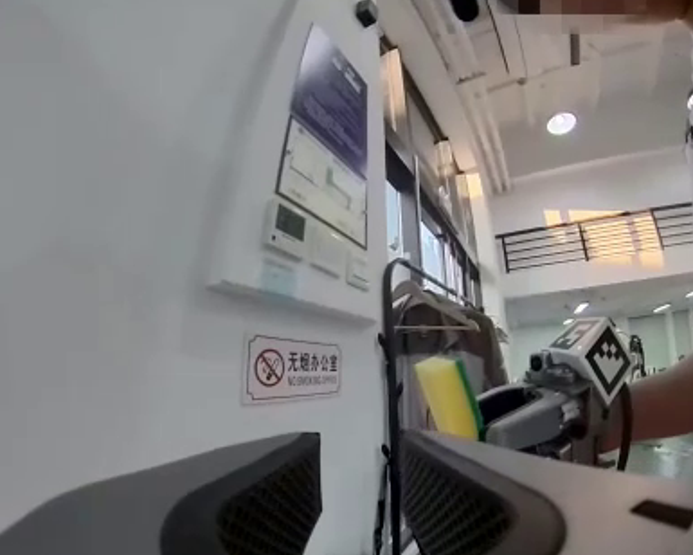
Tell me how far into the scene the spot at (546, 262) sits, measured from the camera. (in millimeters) 4147 mm.
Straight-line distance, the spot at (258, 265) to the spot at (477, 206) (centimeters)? 478.3 cm.
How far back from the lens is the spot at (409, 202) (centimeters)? 201.9 cm.
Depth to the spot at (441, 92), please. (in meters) 3.370 m.
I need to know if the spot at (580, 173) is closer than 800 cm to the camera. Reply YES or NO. YES.
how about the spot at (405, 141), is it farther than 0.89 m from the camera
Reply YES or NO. YES.
